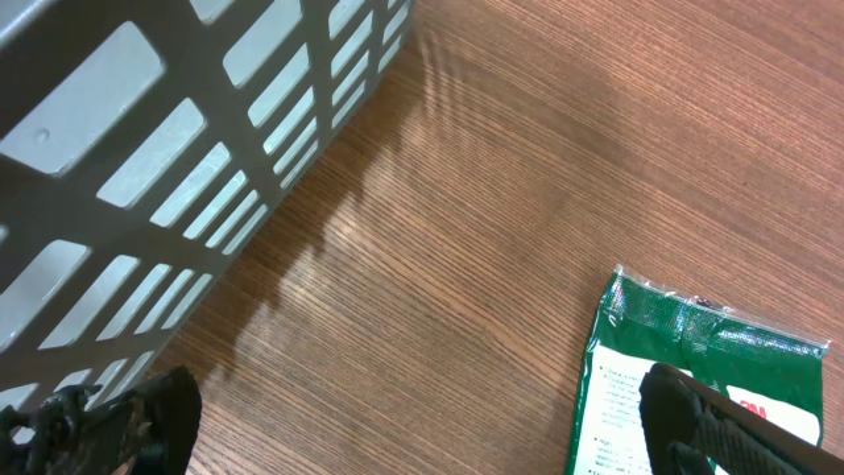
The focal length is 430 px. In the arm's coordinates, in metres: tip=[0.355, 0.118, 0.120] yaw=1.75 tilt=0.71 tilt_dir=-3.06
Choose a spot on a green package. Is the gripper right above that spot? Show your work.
Green package: pixel (661, 325)
Where the gripper would land: (399, 365)
Gap right in the image ≈ 0.145 m
Gap up in the image ≈ 0.022 m
Image right, in the arm's axes = (cos(yaw), sin(yaw)) = (cos(1.75), sin(1.75)) = (-0.178, 0.984)
Image up, in the arm's axes = (-sin(yaw), cos(yaw)) = (-0.984, -0.178)
Move = gap right × image right + gap up × image up = 0.145 × (-0.178, 0.984) + 0.022 × (-0.984, -0.178) = (-0.047, 0.139) m
Goal = tip + move = (0.355, 0.118) + (-0.047, 0.139) = (0.308, 0.257) m
Length of the move = √((-0.047)² + 0.139²) = 0.147 m
Lined up (within 0.02 m)? 0.147 ≥ 0.02, so no
